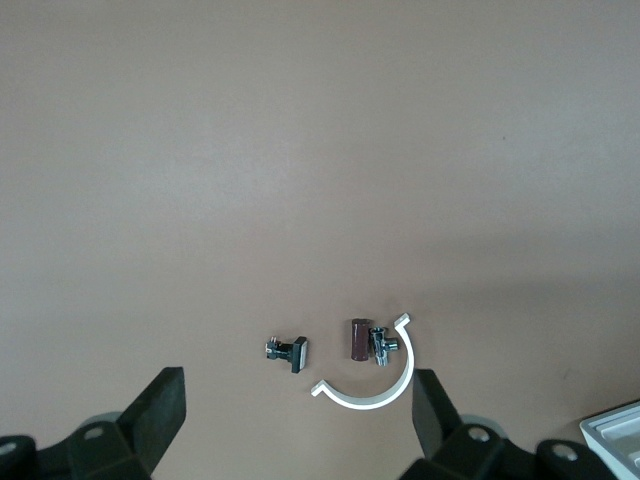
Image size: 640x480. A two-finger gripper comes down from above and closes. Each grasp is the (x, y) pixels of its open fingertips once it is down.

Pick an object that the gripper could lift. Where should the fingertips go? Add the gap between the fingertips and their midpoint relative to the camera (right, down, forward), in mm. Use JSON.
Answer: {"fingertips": [[262, 353], [314, 347]], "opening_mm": 87, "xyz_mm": [-57, 172, 629]}

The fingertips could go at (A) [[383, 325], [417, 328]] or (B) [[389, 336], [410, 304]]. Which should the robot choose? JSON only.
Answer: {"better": "A", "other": "blocked"}

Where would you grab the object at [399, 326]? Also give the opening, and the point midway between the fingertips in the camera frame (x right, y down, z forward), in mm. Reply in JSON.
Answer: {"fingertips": [[394, 339], [416, 337]], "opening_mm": 35, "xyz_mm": [131, 150, 615]}

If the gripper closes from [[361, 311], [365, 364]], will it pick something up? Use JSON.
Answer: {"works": true}

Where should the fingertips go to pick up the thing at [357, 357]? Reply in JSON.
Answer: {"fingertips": [[362, 363], [379, 321]]}

